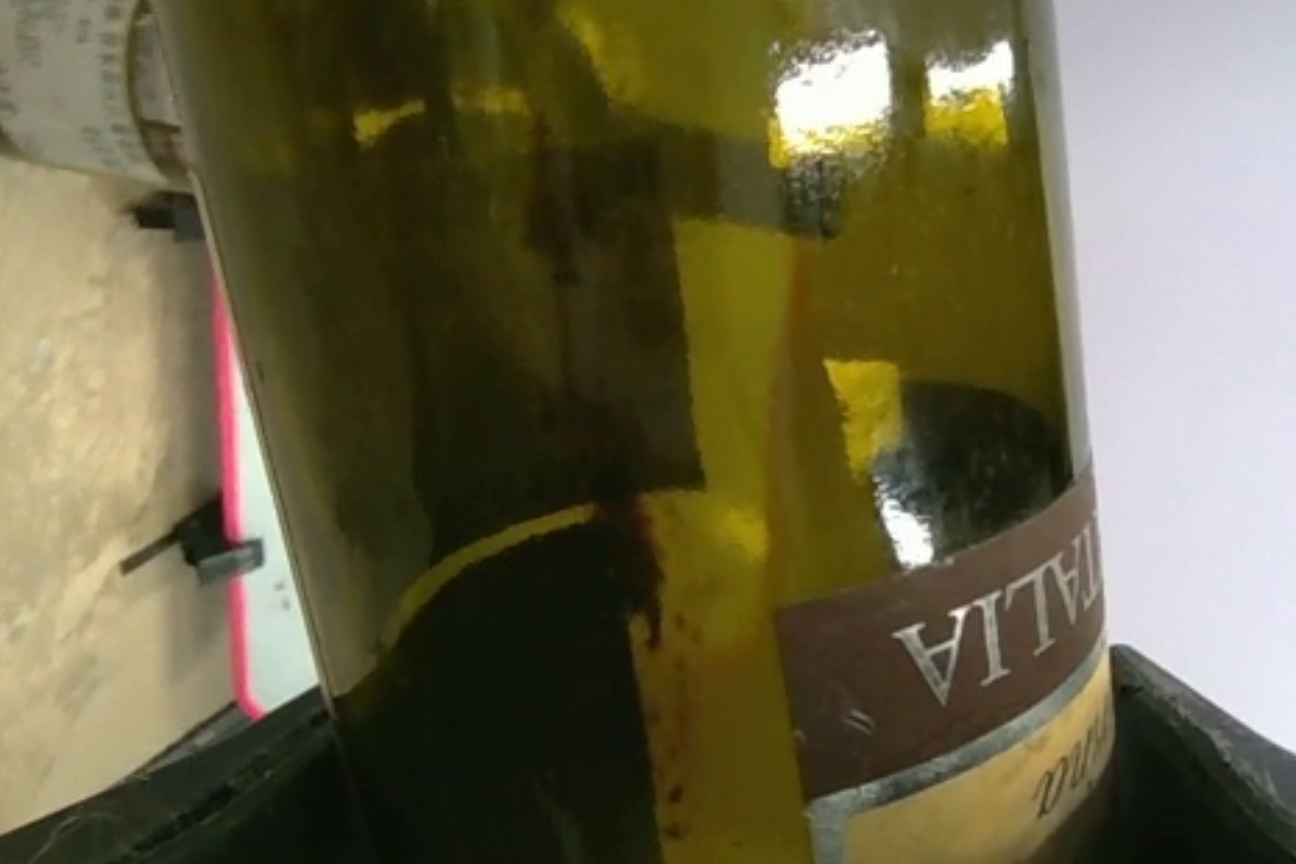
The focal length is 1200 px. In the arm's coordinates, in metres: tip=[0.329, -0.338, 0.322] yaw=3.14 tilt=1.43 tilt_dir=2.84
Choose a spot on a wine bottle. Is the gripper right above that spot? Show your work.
Wine bottle: pixel (614, 34)
Where the gripper would land: left of the picture
Gap right in the picture ≈ 0.014 m
Gap up in the picture ≈ 0.088 m
Picture right, in the arm's axes = (cos(yaw), sin(yaw)) = (cos(3.14), sin(3.14)) = (-1.000, 0.002)
Picture up, in the arm's axes = (-sin(yaw), cos(yaw)) = (-0.002, -1.000)
Move = gap right · picture right + gap up · picture up = 0.014 · (-1.000, 0.002) + 0.088 · (-0.002, -1.000) = (-0.014, -0.088) m
New position = tip + move = (0.329, -0.338) + (-0.014, -0.088) = (0.315, -0.426) m
Distance to move = √((-0.014)² + (-0.088)²) = 0.089 m
Lined up (within 0.02 m)? 0.089 ≥ 0.02, so no
